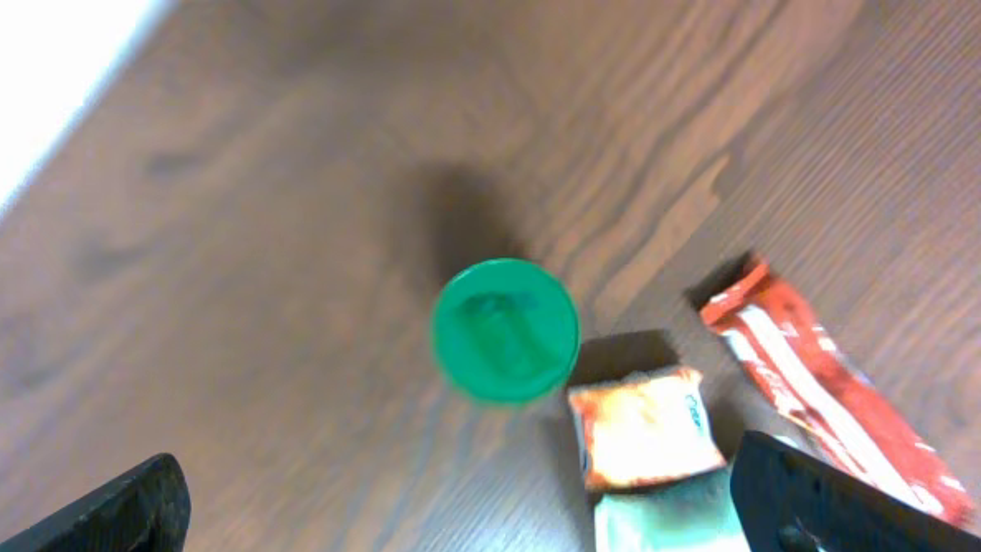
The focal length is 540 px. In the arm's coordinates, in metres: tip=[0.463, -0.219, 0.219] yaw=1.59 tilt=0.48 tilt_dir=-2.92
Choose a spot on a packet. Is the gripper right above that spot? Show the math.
Packet: at (758, 314)
Going straight down, the gripper lands at: (484, 387)
Gap right in the picture ≈ 0.148 m
Gap up in the picture ≈ 0.034 m
Picture right, in the arm's axes = (cos(yaw), sin(yaw)) = (cos(1.59), sin(1.59)) = (-0.019, 1.000)
Picture up, in the arm's axes = (-sin(yaw), cos(yaw)) = (-1.000, -0.019)
Move = gap right · picture right + gap up · picture up = 0.148 · (-0.019, 1.000) + 0.034 · (-1.000, -0.019) = (-0.037, 0.147) m
Target = tip + move = (0.463, -0.219) + (-0.037, 0.147) = (0.426, -0.072) m
Distance to move = √((-0.037)² + 0.147²) = 0.152 m
Lined up (within 0.02 m)? 0.152 ≥ 0.02, so no
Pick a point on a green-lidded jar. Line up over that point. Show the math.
Green-lidded jar: at (506, 329)
Going straight down, the gripper lands at: (484, 387)
Gap right in the picture ≈ 0.009 m
Gap up in the picture ≈ 0.026 m
Picture right, in the arm's axes = (cos(yaw), sin(yaw)) = (cos(1.59), sin(1.59)) = (-0.019, 1.000)
Picture up, in the arm's axes = (-sin(yaw), cos(yaw)) = (-1.000, -0.019)
Move = gap right · picture right + gap up · picture up = 0.009 · (-0.019, 1.000) + 0.026 · (-1.000, -0.019) = (-0.026, 0.009) m
Target = tip + move = (0.463, -0.219) + (-0.026, 0.009) = (0.437, -0.210) m
Distance to move = √((-0.026)² + 0.009²) = 0.028 m
Already lined up (within 0.02 m)? 0.028 ≥ 0.02, so no
